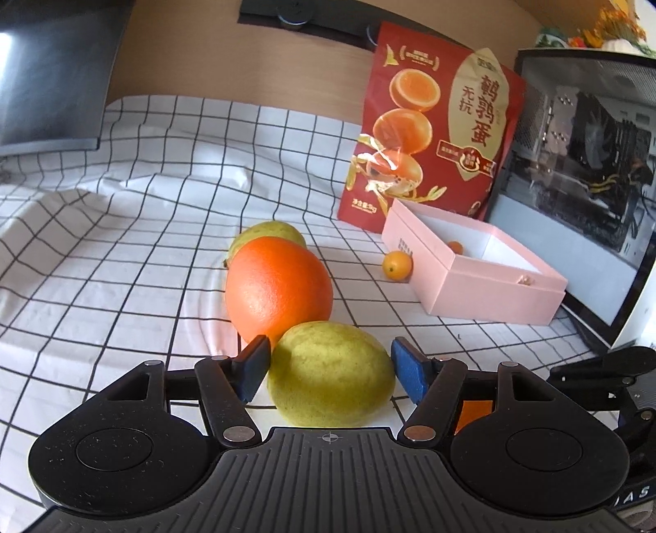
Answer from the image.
Question: Is the kumquat slimmer than 8.3 cm? Reply YES or NO.
Answer: YES

Question: Depth check: is the yellow-green fruit at (328, 377) closer to or farther from the camera than the pink box at (492, 295) is? Answer closer or farther.
Answer: closer

Question: The kumquat remains still. In the picture, must the yellow-green fruit at (328, 377) travel down or up to get to it?
Answer: up

